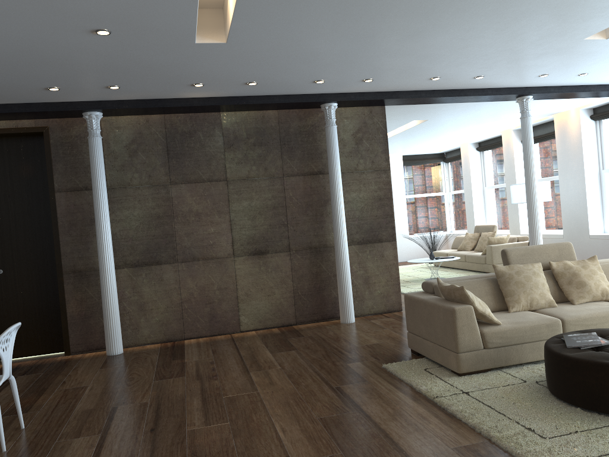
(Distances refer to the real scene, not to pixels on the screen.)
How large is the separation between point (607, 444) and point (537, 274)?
7.46ft

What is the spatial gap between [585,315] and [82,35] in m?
4.77

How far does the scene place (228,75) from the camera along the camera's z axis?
5.60 m

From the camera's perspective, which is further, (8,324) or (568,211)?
(568,211)

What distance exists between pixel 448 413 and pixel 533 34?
3.69 metres

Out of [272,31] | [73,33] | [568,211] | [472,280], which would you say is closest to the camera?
[73,33]

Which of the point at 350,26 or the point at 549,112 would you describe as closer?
the point at 350,26

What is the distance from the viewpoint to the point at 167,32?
4233 millimetres

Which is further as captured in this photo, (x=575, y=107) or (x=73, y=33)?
(x=575, y=107)

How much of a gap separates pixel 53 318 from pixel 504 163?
9826 mm

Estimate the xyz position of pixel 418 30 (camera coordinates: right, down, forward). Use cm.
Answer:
(101, -177, 469)

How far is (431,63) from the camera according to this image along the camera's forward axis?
5.80 meters

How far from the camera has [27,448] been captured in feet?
11.9

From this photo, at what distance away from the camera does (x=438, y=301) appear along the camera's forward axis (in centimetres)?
460

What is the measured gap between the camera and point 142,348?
21.3 ft

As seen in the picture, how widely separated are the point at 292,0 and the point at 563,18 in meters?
2.58

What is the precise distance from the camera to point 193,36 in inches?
172

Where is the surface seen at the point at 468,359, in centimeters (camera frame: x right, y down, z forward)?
(133, 107, 429)

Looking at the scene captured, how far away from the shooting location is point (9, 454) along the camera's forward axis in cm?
355

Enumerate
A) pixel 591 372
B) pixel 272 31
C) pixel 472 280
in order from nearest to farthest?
pixel 591 372 < pixel 272 31 < pixel 472 280

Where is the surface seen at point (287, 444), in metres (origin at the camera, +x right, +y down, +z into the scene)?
(-0.11, 1.36, 3.32)

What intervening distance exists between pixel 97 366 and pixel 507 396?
4.25 metres

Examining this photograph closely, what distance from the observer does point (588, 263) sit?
5191 mm
